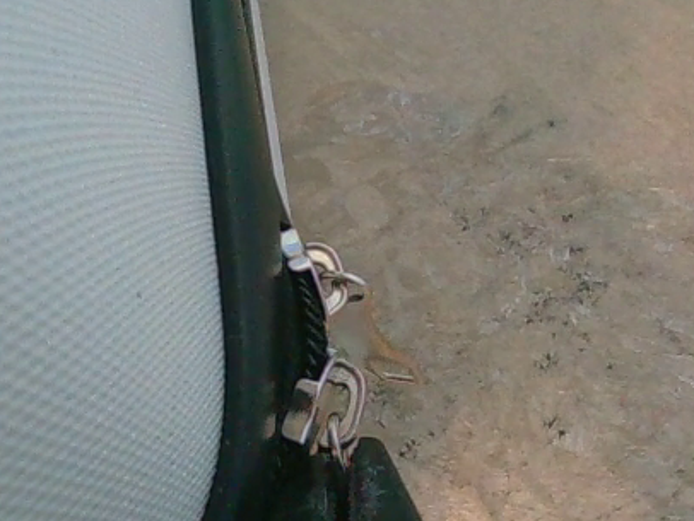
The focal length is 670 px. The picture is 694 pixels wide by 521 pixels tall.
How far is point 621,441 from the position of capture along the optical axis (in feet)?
0.575

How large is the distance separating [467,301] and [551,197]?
0.045 meters

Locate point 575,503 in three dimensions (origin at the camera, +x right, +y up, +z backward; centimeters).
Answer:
(5.7, -6.1, -17.0)

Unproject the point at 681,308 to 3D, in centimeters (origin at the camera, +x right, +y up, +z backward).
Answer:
(9.4, -1.3, -18.9)

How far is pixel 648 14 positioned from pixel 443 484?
0.181 m

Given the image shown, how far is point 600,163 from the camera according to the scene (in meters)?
0.215

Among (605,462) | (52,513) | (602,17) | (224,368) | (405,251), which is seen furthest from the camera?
(602,17)

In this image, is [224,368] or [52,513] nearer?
[52,513]

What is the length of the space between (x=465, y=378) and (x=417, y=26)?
0.461 ft

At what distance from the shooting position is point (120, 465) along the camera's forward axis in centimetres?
6.7

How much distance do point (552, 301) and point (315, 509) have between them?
0.459ft

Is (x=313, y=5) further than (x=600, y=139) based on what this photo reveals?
Yes

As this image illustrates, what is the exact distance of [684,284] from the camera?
0.192m

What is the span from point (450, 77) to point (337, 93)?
4.2 cm

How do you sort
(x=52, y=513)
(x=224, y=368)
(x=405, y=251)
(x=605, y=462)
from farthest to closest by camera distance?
1. (x=405, y=251)
2. (x=605, y=462)
3. (x=224, y=368)
4. (x=52, y=513)

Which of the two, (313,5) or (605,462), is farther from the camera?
(313,5)

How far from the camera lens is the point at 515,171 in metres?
0.219

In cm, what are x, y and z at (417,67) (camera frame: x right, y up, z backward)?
(2.6, 7.1, -24.7)

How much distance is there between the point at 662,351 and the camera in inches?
7.26

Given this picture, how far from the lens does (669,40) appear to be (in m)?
0.234

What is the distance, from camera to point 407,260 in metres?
0.210

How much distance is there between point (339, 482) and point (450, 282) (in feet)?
0.426

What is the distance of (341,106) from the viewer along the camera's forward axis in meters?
0.244
